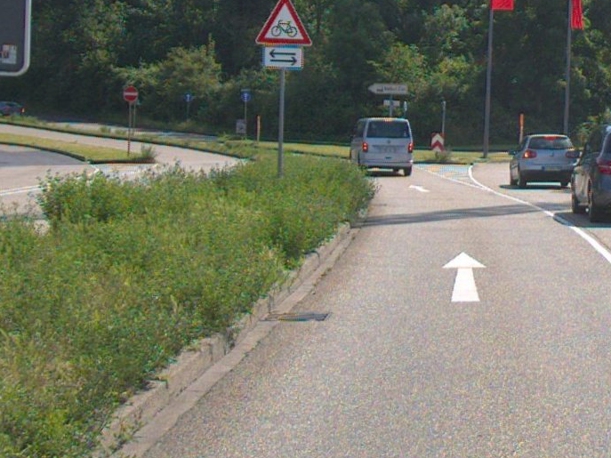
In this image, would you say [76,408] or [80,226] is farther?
[80,226]

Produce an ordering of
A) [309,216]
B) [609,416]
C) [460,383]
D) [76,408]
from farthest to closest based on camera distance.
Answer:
[309,216]
[460,383]
[609,416]
[76,408]

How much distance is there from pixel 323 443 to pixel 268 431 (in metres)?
0.36

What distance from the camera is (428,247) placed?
66.2 feet

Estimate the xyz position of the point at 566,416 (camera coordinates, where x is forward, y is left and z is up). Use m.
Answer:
(8.03, -1.46, -1.01)

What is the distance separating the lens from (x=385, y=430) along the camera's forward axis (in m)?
7.95

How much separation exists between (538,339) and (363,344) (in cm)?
135

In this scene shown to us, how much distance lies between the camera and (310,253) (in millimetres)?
14672

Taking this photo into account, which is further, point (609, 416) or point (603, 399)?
point (603, 399)

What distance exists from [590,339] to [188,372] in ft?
11.5

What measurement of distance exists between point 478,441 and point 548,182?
32593 millimetres

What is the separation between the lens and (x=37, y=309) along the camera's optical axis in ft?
30.6

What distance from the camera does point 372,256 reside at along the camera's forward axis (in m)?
18.6

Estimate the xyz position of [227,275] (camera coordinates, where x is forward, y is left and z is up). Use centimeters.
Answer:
(1105, 58, -32)

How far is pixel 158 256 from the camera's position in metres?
12.1

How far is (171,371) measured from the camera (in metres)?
7.68

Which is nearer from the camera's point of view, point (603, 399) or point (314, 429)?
point (314, 429)

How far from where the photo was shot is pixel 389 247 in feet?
66.3

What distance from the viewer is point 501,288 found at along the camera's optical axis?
47.5 ft

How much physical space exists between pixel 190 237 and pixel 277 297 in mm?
3133

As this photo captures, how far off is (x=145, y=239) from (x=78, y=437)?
668 cm

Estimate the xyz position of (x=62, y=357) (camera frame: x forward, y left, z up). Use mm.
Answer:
(8140, 1297, -656)

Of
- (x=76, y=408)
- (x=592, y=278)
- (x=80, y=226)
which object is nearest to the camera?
(x=76, y=408)
